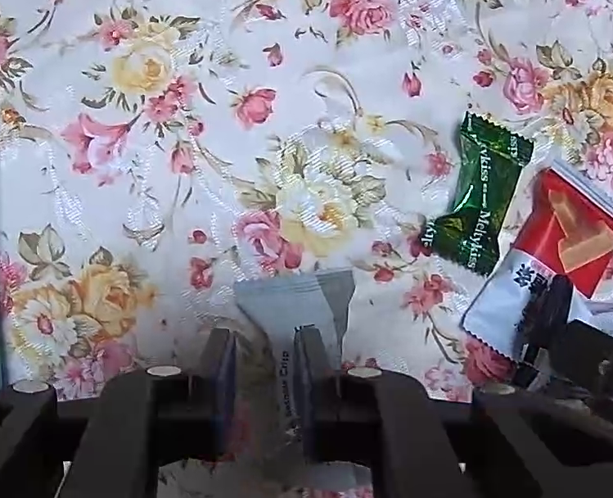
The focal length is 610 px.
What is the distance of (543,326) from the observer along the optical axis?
21.2cm

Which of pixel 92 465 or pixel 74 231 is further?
pixel 74 231

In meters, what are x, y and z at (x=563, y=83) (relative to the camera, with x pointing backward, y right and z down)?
(-0.239, 0.111, -0.068)

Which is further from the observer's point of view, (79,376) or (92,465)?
(79,376)

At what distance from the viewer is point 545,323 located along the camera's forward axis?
21.0 cm

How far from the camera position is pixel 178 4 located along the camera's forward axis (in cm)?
22.1

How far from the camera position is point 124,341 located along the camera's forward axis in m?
0.21

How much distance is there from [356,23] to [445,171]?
6.8 cm

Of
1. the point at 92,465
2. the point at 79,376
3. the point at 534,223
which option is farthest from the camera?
the point at 534,223

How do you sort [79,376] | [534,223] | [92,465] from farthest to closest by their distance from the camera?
[534,223], [79,376], [92,465]

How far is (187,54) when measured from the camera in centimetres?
22.0

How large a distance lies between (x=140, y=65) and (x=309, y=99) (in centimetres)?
6.6

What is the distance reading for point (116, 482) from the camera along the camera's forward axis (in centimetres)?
7.0

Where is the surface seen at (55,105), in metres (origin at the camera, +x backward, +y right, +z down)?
(-0.212, -0.095, -0.053)

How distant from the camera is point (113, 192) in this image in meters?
0.21

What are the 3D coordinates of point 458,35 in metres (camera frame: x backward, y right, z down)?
(-0.238, 0.064, -0.087)

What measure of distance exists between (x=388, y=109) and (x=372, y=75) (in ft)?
0.05

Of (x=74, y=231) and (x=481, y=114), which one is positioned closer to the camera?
(x=74, y=231)

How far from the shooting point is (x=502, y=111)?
236 mm

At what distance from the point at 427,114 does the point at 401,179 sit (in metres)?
0.03

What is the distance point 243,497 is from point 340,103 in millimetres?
150

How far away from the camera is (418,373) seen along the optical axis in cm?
22.2

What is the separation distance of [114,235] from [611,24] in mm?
234
